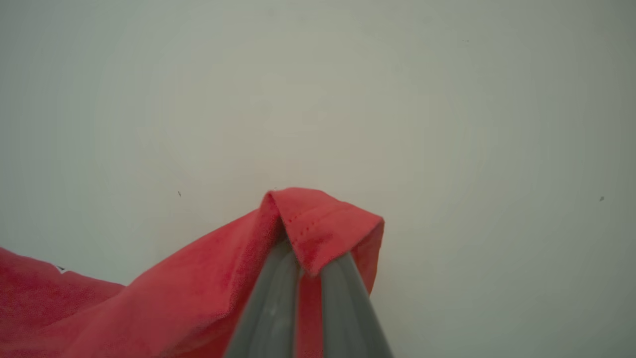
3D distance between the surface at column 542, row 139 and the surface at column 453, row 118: 4.2 in
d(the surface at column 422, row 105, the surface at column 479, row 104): 2.5 in
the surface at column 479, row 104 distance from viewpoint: 11.4 in
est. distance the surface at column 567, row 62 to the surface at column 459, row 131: 5.0 in
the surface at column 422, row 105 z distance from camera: 12.3 in
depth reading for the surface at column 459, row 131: 11.8 in
